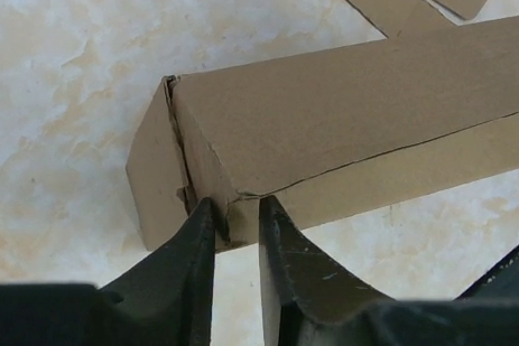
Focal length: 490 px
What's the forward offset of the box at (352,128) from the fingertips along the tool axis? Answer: I'd say 0.020 m.
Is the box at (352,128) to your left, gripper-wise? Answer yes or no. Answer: No
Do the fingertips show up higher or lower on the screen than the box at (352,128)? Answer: In the image, the fingertips appear lower than the box at (352,128).
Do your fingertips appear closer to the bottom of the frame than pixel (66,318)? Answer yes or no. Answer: No.
